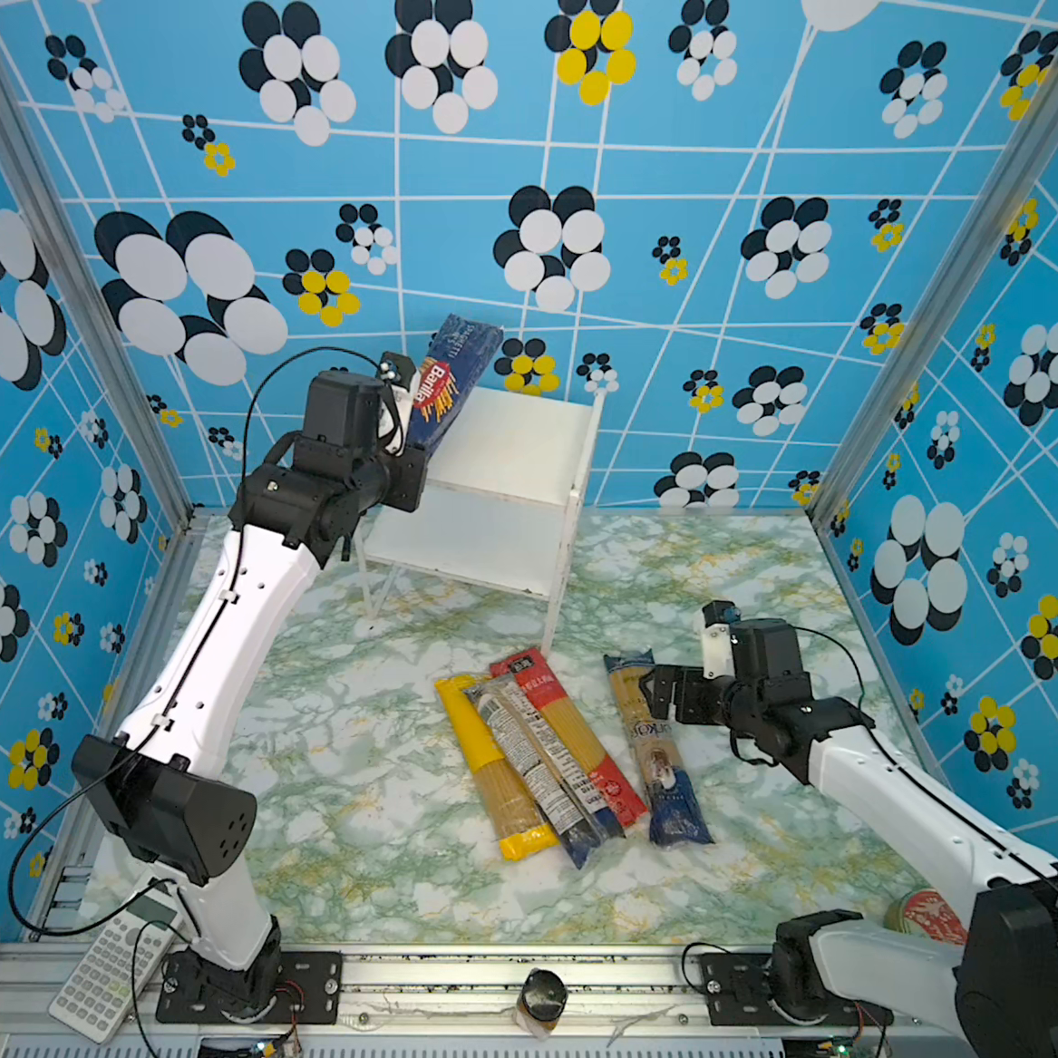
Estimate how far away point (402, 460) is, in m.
0.667
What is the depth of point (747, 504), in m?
1.256
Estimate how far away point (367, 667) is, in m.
1.026
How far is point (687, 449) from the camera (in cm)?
116.5
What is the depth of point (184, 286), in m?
0.938
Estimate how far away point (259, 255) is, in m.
0.912
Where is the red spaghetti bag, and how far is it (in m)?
(526, 669), 0.984 m
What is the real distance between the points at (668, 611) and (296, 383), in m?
0.707
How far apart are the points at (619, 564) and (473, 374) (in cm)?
49.1
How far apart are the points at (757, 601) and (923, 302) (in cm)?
48.6
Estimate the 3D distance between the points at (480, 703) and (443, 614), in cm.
20.2
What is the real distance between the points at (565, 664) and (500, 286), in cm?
56.3
